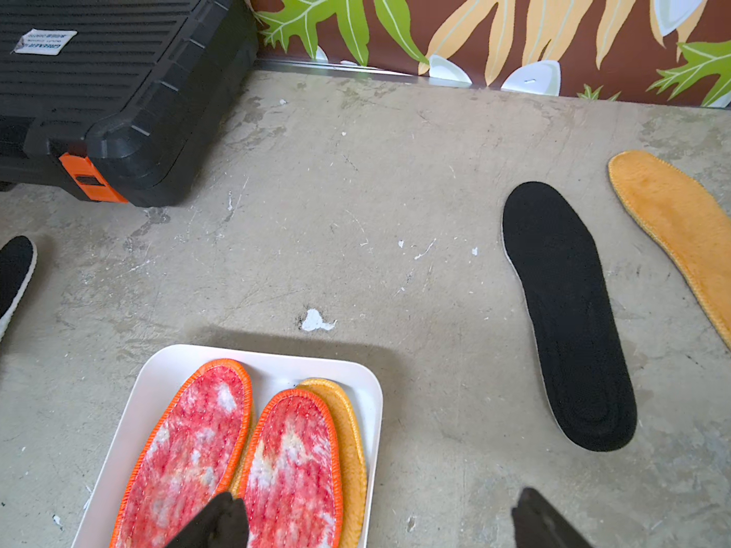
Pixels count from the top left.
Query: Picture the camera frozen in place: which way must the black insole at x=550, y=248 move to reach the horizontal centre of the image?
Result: left
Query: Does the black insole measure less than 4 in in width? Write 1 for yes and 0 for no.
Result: 1
